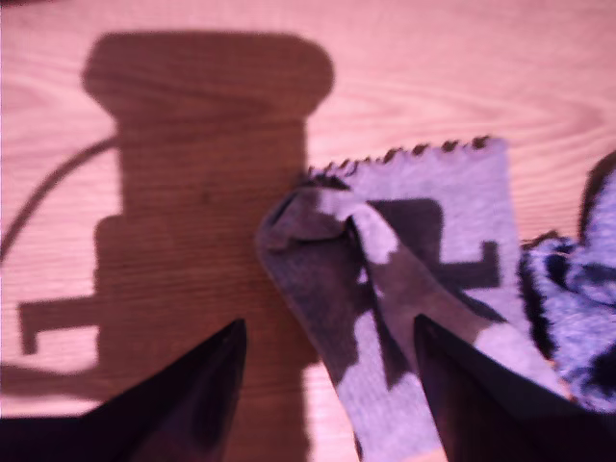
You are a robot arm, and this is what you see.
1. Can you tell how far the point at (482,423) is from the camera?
8.9cm.
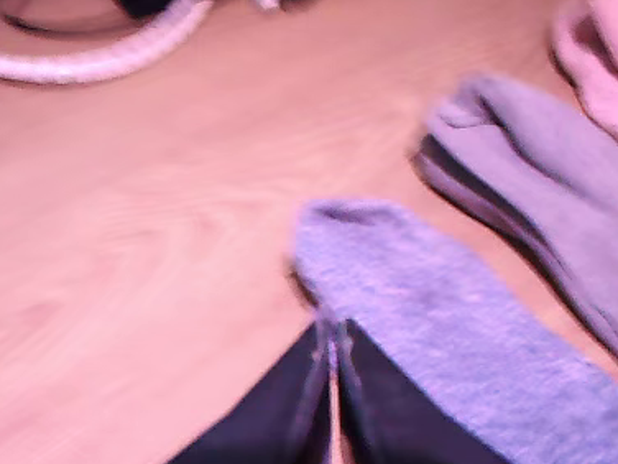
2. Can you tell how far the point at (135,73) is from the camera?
46.7cm.
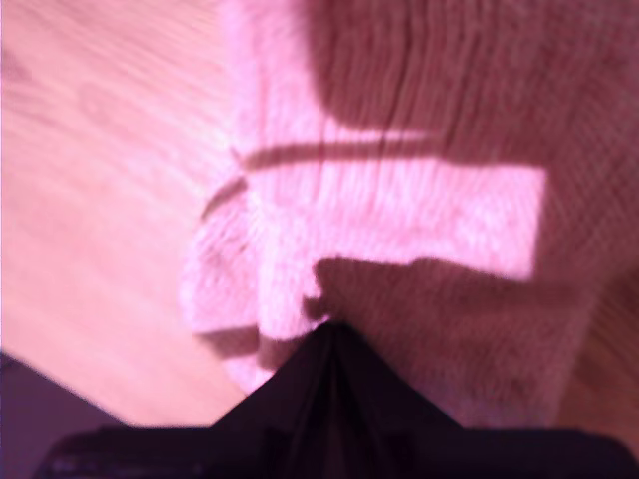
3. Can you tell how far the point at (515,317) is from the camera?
12.1cm.
